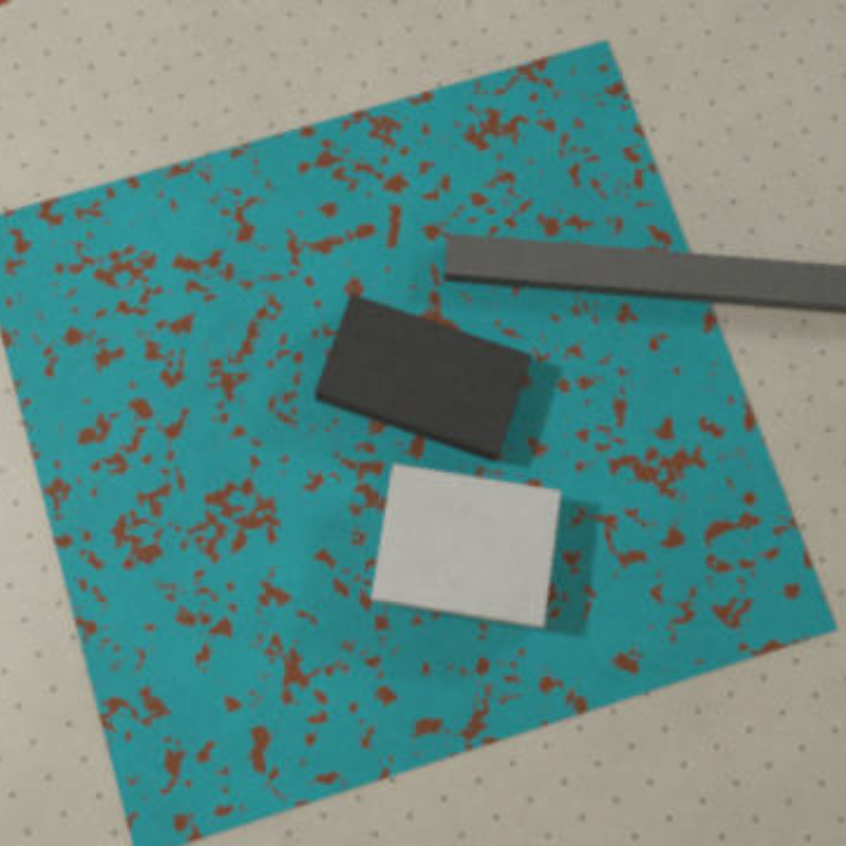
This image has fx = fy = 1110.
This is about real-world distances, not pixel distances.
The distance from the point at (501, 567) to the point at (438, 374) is 10.6 centimeters.
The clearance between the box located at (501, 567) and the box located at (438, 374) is 1.4 centimeters.
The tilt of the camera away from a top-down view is 12 degrees.
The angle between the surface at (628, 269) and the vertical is 90 degrees.
